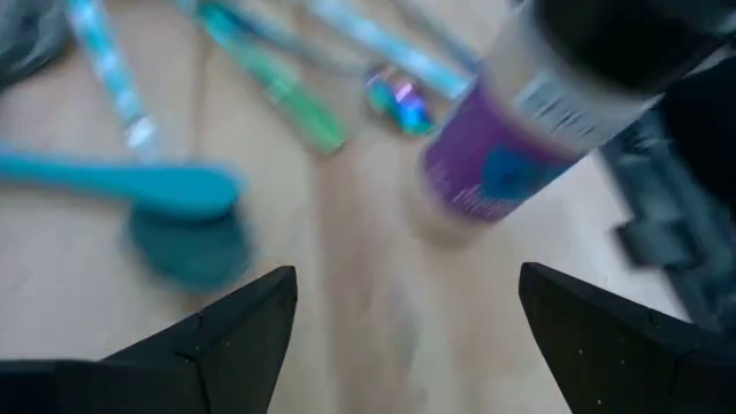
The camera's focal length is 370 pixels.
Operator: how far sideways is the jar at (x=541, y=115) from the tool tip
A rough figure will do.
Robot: Roughly 35 millimetres right for the jar at (x=541, y=115).
